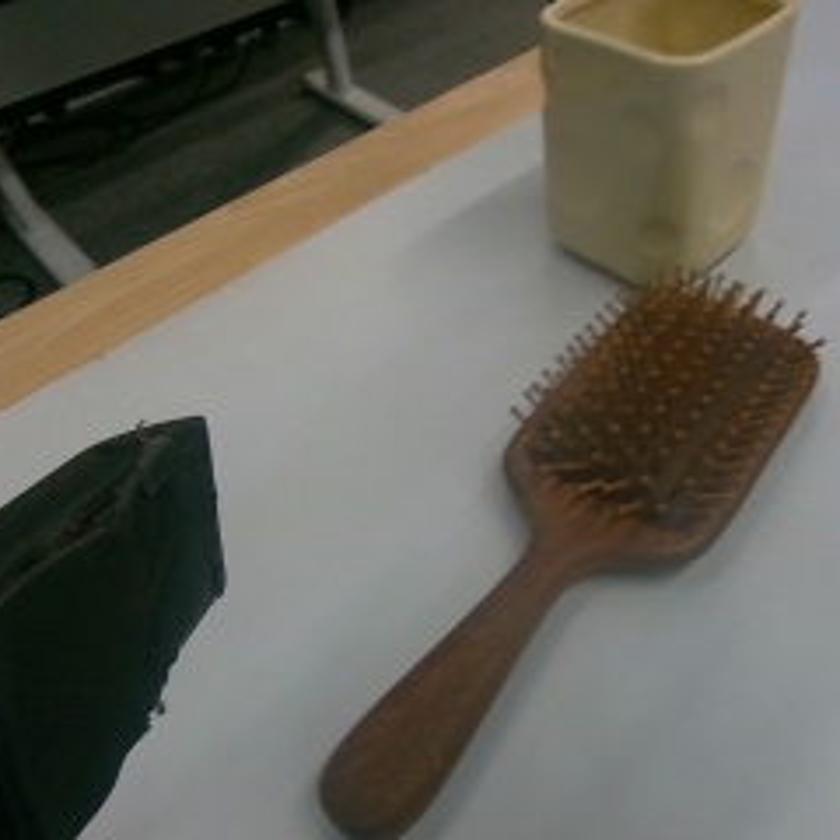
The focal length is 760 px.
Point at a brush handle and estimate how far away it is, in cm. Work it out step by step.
Position in the image: (390, 764)
Endpoints: (415, 665), (480, 718)
Size in pixels = √((480 − 415)² + (718 − 665)²) = 84 px
Real size ≈ 2.4 cm
Depth = focal length × real size ÷ size in pixels = 760 × 2.4 ÷ 84 = 21.7 cm
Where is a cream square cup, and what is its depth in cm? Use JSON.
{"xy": [663, 68], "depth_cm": 27.3}
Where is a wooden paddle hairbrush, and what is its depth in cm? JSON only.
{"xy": [666, 400], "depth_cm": 26.8}
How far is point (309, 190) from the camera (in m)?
0.460
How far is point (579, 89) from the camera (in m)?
0.304
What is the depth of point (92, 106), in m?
1.891
